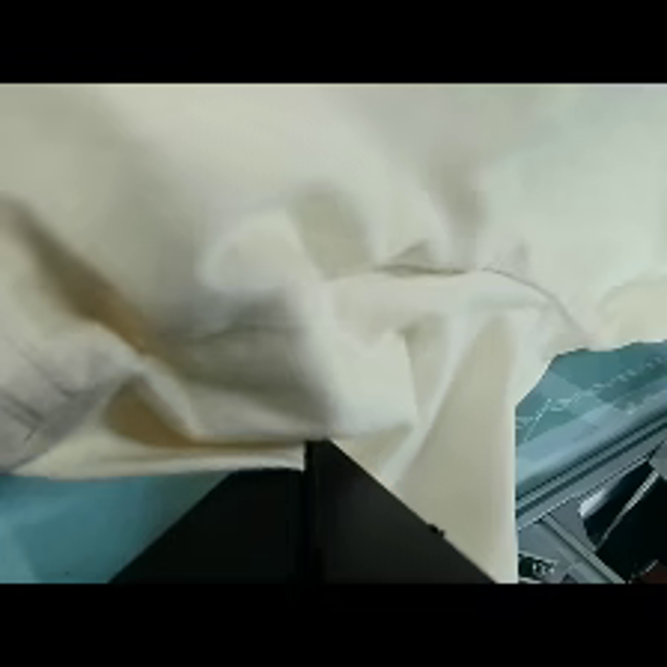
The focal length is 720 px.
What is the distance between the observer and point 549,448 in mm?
367

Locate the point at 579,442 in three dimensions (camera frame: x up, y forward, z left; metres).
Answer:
(-0.054, 0.397, -0.149)

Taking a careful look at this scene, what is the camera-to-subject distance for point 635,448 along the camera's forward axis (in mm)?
467

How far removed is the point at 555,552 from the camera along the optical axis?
36.3 centimetres

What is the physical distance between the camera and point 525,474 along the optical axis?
0.37 meters

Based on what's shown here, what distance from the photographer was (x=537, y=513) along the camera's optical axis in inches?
14.82

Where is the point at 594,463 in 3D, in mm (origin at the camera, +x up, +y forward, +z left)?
(-71, 430, -170)

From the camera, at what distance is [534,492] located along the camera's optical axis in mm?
383

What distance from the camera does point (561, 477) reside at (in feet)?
1.31

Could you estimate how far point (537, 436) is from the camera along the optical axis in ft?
1.13

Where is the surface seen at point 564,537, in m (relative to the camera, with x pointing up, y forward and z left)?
(-0.100, 0.372, -0.132)

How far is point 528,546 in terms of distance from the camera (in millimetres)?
364
